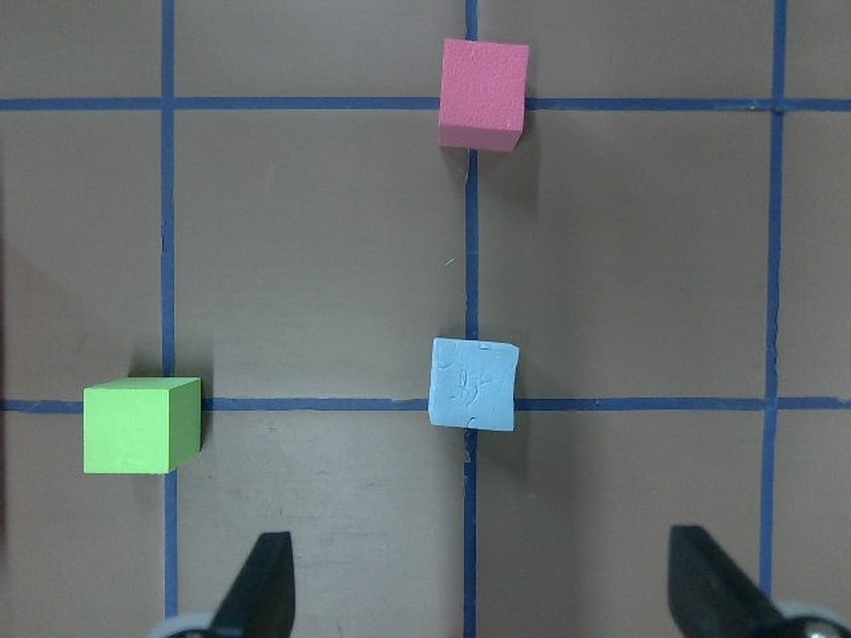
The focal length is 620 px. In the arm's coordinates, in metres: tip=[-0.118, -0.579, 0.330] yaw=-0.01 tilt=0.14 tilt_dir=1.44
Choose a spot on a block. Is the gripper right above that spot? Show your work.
Block: pixel (483, 83)
Where the gripper would land: (444, 412)
Offset right in the picture ≈ 0.032 m
Offset up in the picture ≈ 0.227 m
Picture right, in the arm's axes = (cos(yaw), sin(yaw)) = (cos(-0.01), sin(-0.01)) = (1.000, -0.010)
Picture up, in the arm's axes = (-sin(yaw), cos(yaw)) = (0.010, 1.000)
Move = offset right × picture right + offset up × picture up = 0.032 × (1.000, -0.010) + 0.227 × (0.010, 1.000) = (0.034, 0.227) m
Goal = tip + move = (-0.118, -0.579) + (0.034, 0.227) = (-0.084, -0.352) m
Length of the move = √(0.034² + 0.227²) = 0.230 m
Lined up (within 0.02 m)? 0.230 ≥ 0.02, so no
